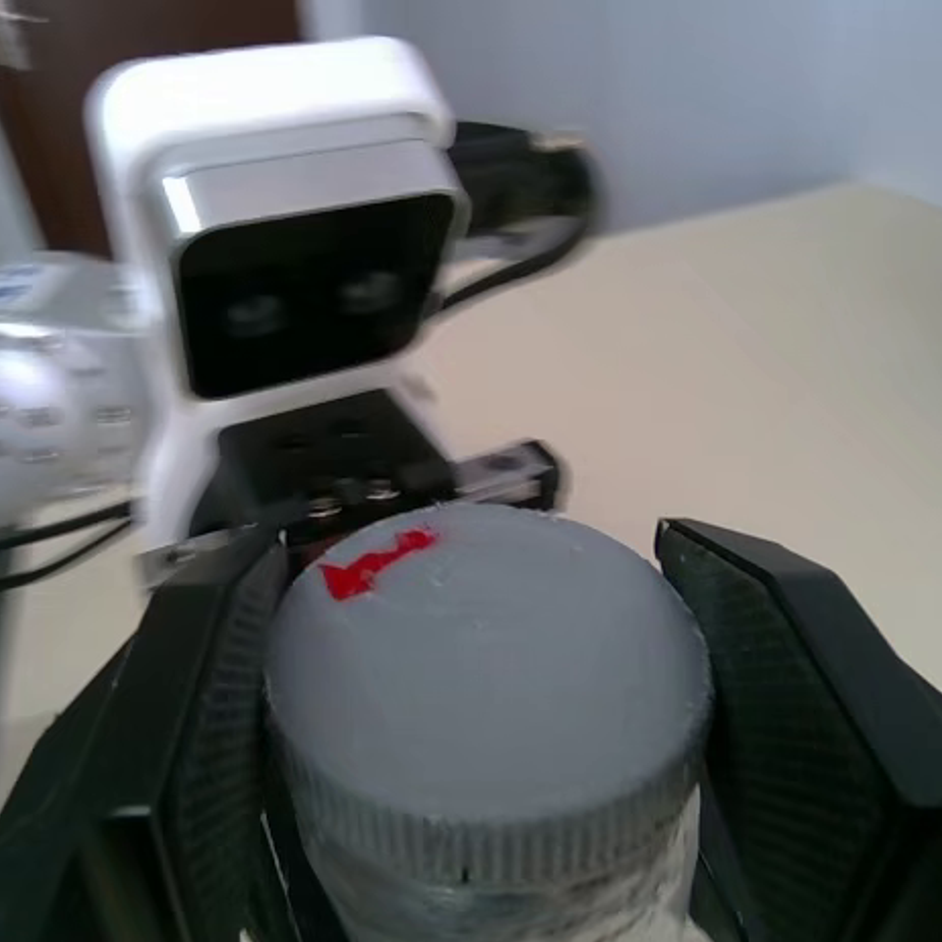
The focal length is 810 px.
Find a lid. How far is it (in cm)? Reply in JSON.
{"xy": [485, 694], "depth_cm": 7.7}
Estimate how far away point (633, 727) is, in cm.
7.4
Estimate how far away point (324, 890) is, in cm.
8.7
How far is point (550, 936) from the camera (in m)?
0.076
